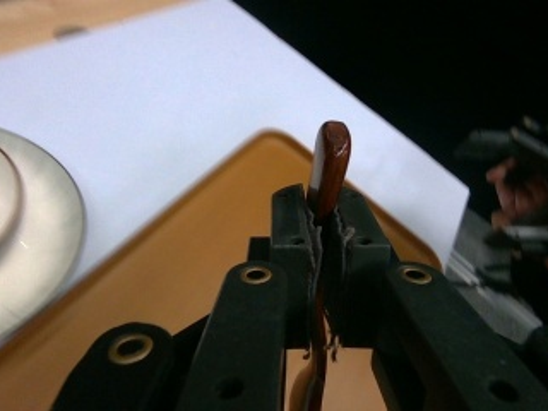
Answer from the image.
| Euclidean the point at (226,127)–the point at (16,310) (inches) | 10.6 |
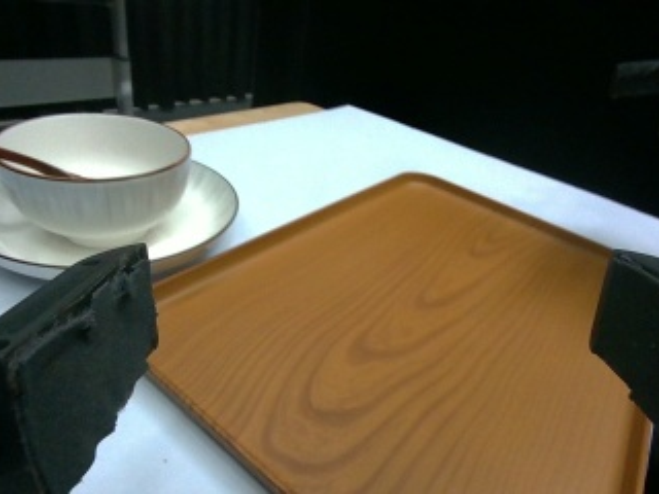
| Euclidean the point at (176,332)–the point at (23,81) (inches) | 68.1 |
